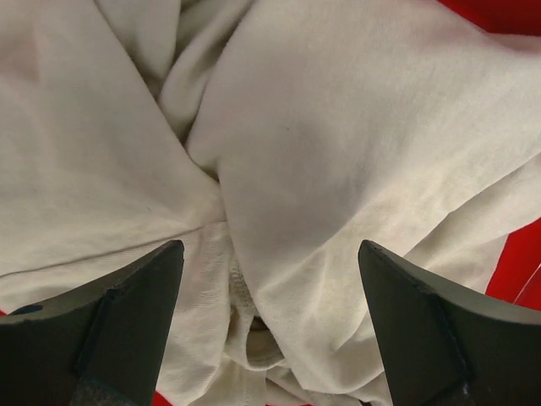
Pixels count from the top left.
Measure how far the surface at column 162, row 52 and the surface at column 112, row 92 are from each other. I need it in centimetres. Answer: Roughly 2.6 cm
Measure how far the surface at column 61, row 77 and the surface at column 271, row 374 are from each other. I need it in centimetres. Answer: Roughly 19.7 cm
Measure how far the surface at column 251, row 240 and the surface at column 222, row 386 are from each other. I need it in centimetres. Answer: Roughly 10.5 cm
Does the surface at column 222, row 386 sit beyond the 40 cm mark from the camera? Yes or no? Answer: No
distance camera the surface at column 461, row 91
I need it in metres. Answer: Roughly 0.120 m
